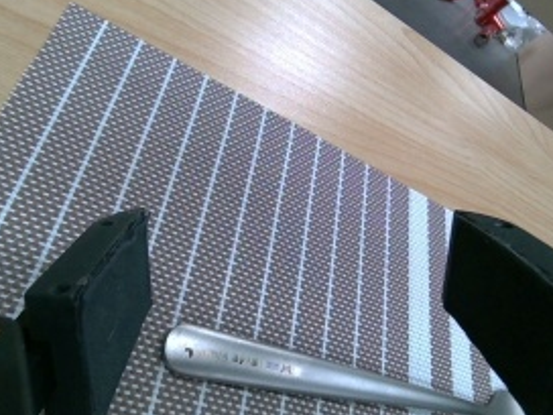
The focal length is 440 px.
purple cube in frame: N.
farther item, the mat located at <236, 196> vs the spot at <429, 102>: The spot at <429, 102>.
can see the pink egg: N.
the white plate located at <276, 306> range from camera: Not visible.
